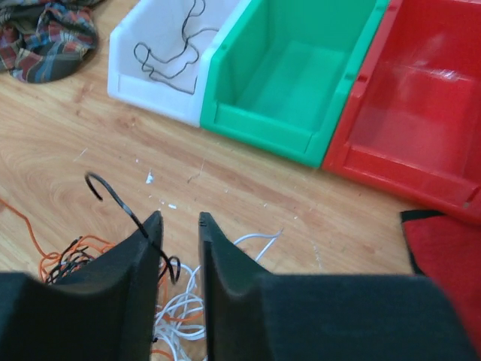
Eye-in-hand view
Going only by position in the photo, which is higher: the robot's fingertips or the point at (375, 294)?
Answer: the robot's fingertips
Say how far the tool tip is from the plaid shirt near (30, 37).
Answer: around 428 millimeters
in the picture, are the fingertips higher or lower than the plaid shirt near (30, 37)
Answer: lower
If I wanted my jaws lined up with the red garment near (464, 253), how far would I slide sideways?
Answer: right by 209 millimeters
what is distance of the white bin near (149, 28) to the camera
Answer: around 371 millimeters
